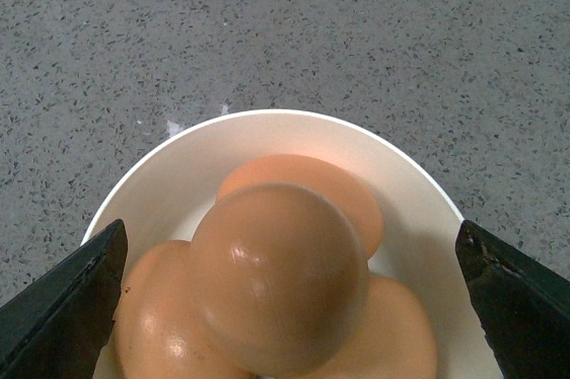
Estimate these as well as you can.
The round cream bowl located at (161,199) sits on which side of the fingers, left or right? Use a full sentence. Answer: Measured against the claw, the round cream bowl located at (161,199) lies left.
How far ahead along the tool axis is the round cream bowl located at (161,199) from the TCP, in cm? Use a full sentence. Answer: The fingertips would draw level with the round cream bowl located at (161,199) after a forward move of 2.9 cm.
